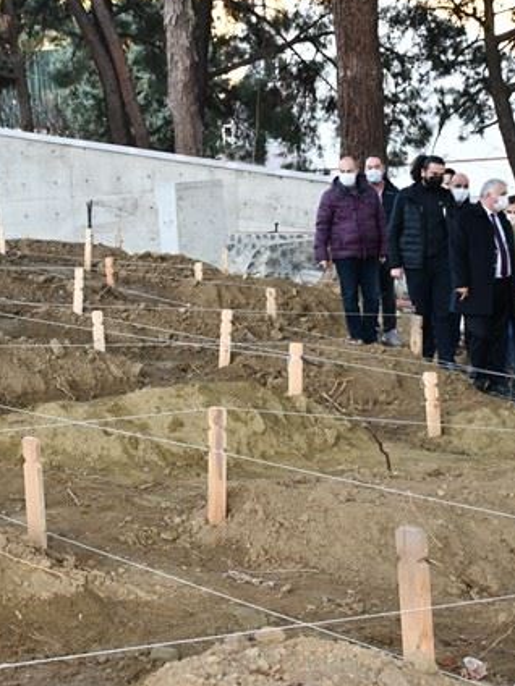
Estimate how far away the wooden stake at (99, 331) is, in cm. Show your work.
Edge pixels: (97, 309), (100, 352)
Actual size ≈ 34.8 cm
Size in the image = √((100 − 97)² + (352 − 309)²) = 43 px
Focal length ≈ 1170 px
Distance = focal length × actual size / size in the image = 1170 × 34.8 / 43 = 946.9 cm
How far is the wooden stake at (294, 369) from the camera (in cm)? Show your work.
Edge pixels: (295, 341), (295, 397)
Actual size ≈ 37.8 cm
Size in the image = 397 − 341 = 56 px
Distance = focal length × actual size / size in the image = 1170 × 37.8 / 56 = 789.8 cm
